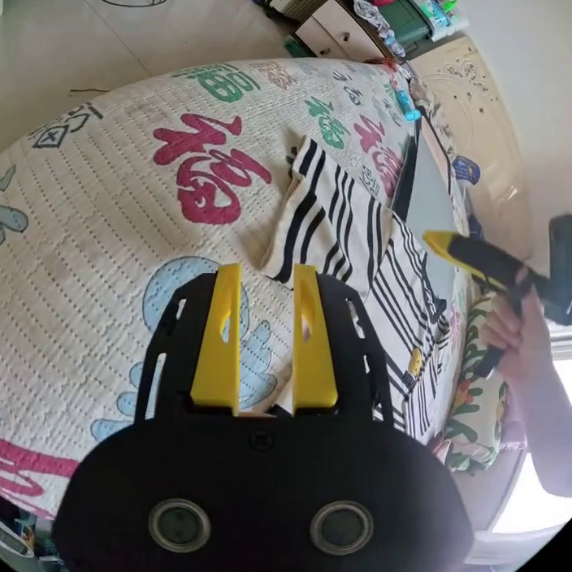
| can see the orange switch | no |
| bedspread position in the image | 78,229 |
